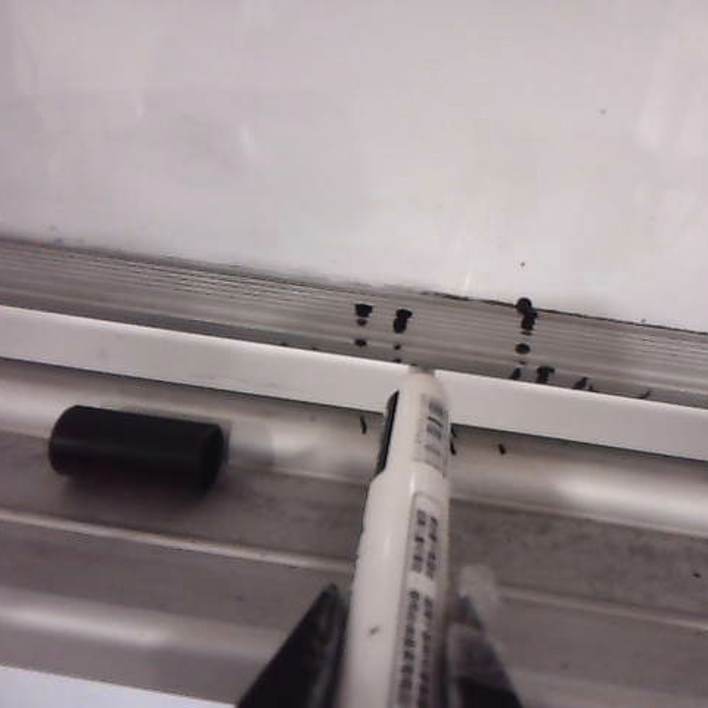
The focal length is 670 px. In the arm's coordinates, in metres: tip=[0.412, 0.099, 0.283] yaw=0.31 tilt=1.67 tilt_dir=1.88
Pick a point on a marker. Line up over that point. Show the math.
Marker: at (391, 663)
Spot straight below the gripper: (388, 612)
Error right in the picture ≈ 0.001 m
Error up in the picture ≈ -0.012 m
Picture right, in the arm's axes = (cos(yaw), sin(yaw)) = (cos(0.31), sin(0.31)) = (0.952, 0.305)
Picture up, in the arm's axes = (-sin(yaw), cos(yaw)) = (-0.305, 0.952)
Move = error right × picture right + error up × picture up = 0.001 × (0.952, 0.305) + (-0.012) × (-0.305, 0.952) = (0.005, -0.011) m
Target = tip + move = (0.412, 0.099) + (0.005, -0.011) = (0.417, 0.088) m
Length of the move = √(0.005² + (-0.011)²) = 0.012 m
Lined up before the move (within 0.02 m)? 0.012 < 0.02, so yes
